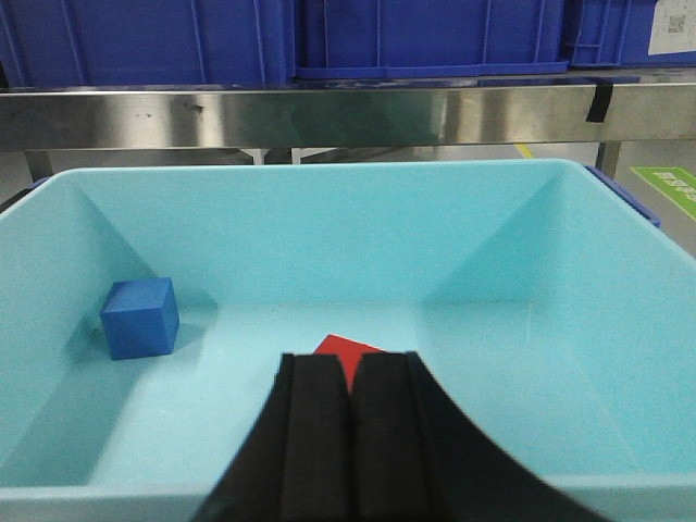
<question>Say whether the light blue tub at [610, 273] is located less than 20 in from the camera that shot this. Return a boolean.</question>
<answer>true</answer>
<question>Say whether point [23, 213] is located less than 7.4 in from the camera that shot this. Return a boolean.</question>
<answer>false</answer>
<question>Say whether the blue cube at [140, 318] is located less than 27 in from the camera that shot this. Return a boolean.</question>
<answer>true</answer>
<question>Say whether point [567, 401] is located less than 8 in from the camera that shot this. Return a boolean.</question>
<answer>false</answer>
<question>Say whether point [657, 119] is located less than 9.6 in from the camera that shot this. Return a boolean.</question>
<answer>false</answer>
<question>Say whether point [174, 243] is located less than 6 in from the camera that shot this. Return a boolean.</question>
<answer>false</answer>
